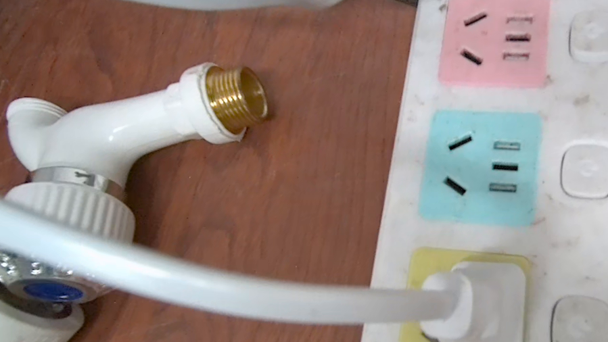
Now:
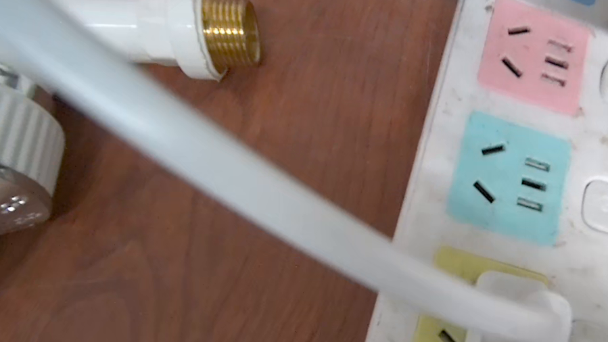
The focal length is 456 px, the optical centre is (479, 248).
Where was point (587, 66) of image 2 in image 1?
[551, 31]
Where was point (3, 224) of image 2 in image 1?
[94, 290]
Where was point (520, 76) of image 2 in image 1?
[481, 62]
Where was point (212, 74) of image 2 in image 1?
[229, 137]
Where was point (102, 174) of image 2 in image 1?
[166, 235]
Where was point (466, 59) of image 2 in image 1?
[425, 64]
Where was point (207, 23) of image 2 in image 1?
[213, 96]
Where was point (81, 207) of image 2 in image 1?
hidden
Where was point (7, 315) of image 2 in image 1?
out of view
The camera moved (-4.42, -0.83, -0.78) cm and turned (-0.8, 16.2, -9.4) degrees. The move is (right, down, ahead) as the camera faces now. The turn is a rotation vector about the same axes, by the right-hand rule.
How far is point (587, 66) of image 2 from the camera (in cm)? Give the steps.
Match in image 1: (551, 31)
Lens distortion: small, but non-square pixels can throw off triangulation
Estimated depth: about 14.6 cm
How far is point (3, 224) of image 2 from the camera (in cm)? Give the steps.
Match in image 1: (94, 290)
Lens distortion: small
Without the rotation = (94, 290) rotated by (0.8, -16.2, 9.4) degrees = (-208, 197)
Disparity in x = -208 - 3 = -211 px
Pixels from centre = -208 - 479 = -687 px
Depth = (focal length * move right - pixels from centre * move ahead) / disparity = (456 * (-4.42) - (-687) * (-0.78)) / (-211) = (-2015.52 - 535.86) / (-211) = -2551.38 / (-211) = 12.1 cm
